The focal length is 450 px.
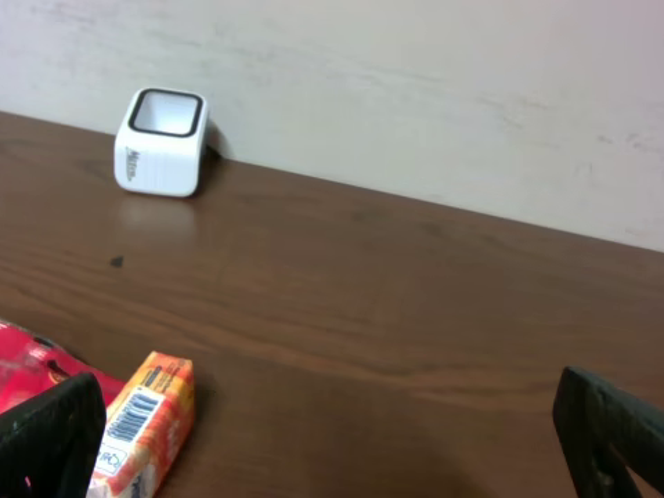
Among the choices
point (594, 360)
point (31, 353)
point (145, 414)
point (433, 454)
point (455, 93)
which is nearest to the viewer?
point (145, 414)

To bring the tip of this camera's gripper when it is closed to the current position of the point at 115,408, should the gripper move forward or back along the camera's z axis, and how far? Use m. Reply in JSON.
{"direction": "forward", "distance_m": 0.113}

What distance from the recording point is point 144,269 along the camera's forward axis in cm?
38.0

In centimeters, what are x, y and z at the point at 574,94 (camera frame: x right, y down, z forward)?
(27.5, -17.5, 50.9)

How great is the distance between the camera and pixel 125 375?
28.7 centimetres

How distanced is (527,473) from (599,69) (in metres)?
0.43

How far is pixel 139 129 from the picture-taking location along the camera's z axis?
462 mm

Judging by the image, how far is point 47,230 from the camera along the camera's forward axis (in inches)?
15.79

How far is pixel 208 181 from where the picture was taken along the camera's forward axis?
1.761ft

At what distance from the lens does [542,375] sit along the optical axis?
35.7 centimetres

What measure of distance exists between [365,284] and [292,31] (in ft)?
1.01

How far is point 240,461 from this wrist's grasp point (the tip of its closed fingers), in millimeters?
187

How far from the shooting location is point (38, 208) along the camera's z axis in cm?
42.8

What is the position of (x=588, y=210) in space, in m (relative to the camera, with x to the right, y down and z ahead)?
(0.327, -0.049, 0.576)

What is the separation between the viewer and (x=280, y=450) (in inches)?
10.36

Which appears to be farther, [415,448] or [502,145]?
[502,145]

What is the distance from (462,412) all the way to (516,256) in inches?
10.24

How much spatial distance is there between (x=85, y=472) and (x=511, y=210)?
0.58 metres

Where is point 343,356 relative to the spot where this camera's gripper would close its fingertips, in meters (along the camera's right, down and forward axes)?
(0.011, 0.046, 0.242)

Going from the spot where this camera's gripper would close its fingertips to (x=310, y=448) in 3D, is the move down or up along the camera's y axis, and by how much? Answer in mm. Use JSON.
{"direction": "down", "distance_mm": 85}

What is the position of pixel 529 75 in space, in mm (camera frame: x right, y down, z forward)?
(221, -195, 505)

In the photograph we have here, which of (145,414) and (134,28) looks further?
(134,28)

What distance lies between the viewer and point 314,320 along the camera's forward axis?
364mm

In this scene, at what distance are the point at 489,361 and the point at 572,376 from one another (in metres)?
0.28

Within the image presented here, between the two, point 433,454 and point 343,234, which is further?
point 343,234

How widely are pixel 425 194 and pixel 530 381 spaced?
0.30 m

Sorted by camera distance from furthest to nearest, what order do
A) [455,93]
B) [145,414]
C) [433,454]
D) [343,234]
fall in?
[455,93]
[343,234]
[433,454]
[145,414]
